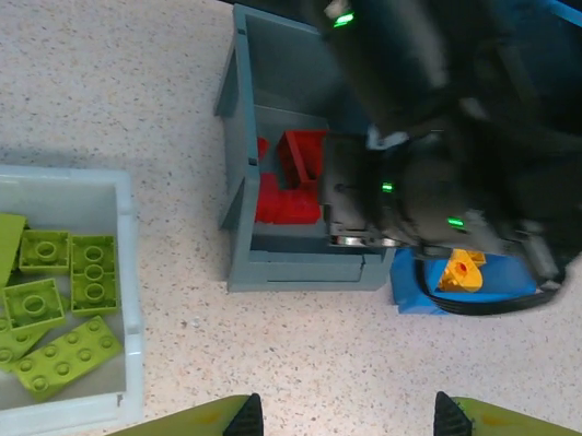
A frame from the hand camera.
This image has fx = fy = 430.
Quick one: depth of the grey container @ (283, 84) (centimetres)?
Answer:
47.2 cm.
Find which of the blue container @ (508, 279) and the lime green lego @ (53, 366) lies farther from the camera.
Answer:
The blue container.
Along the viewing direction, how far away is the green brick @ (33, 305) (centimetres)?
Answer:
30.5 cm.
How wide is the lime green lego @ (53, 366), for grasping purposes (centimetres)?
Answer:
3.2 cm.
